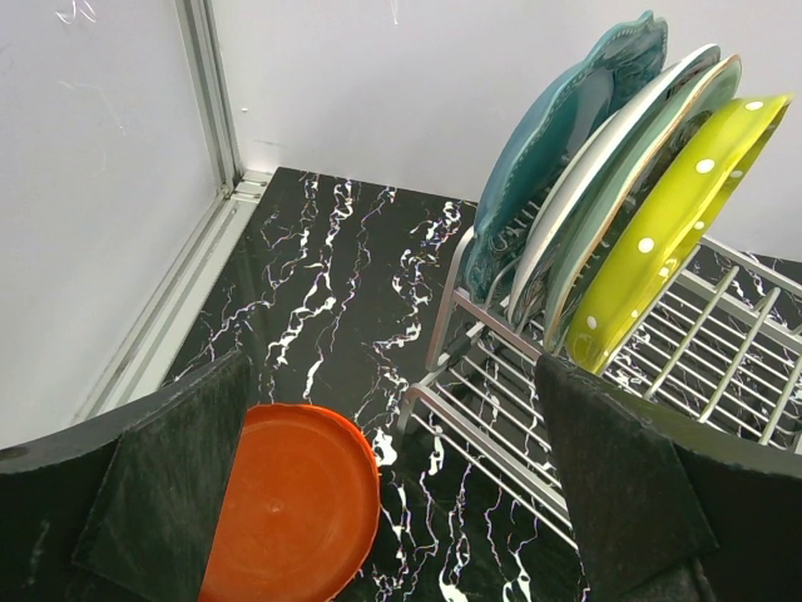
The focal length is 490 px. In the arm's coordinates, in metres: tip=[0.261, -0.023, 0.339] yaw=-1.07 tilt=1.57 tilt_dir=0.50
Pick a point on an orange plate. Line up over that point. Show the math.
Orange plate: pixel (298, 517)
Where the gripper would land: (359, 588)
Error right in the picture ≈ -0.055 m
Error up in the picture ≈ 0.049 m
Picture right, in the arm's axes = (cos(yaw), sin(yaw)) = (cos(-1.07), sin(-1.07)) = (0.480, -0.877)
Picture up, in the arm's axes = (-sin(yaw), cos(yaw)) = (0.877, 0.480)
Move = error right × picture right + error up × picture up = -0.055 × (0.480, -0.877) + 0.049 × (0.877, 0.480) = (0.017, 0.072) m
Target = tip + move = (0.261, -0.023) + (0.017, 0.072) = (0.278, 0.049) m
Distance to move = √(0.017² + 0.072²) = 0.074 m
Lined up before moving (within 0.02 m)? 0.074 ≥ 0.02, so no
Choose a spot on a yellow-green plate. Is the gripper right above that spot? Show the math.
Yellow-green plate: pixel (678, 212)
Where the gripper would land: (359, 588)
Error right in the picture ≈ 0.128 m
Error up in the picture ≈ 0.094 m
Picture right, in the arm's axes = (cos(yaw), sin(yaw)) = (cos(-1.07), sin(-1.07)) = (0.480, -0.877)
Picture up, in the arm's axes = (-sin(yaw), cos(yaw)) = (0.877, 0.480)
Move = error right × picture right + error up × picture up = 0.128 × (0.480, -0.877) + 0.094 × (0.877, 0.480) = (0.144, -0.067) m
Target = tip + move = (0.261, -0.023) + (0.144, -0.067) = (0.405, -0.090) m
Distance to move = √(0.144² + (-0.067)²) = 0.159 m
Lined up (within 0.02 m)? 0.159 ≥ 0.02, so no
